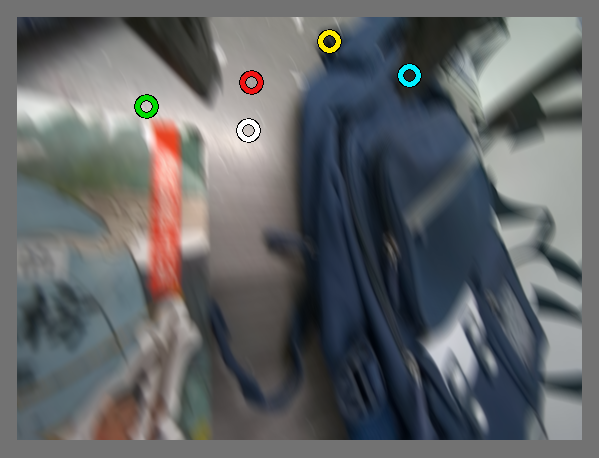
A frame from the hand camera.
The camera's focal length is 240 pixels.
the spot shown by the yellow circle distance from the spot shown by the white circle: 15 cm
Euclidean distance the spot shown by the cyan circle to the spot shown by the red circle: 14 cm
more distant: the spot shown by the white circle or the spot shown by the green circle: the spot shown by the white circle
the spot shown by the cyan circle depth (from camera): 8 cm
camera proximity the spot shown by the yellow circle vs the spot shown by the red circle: the spot shown by the red circle
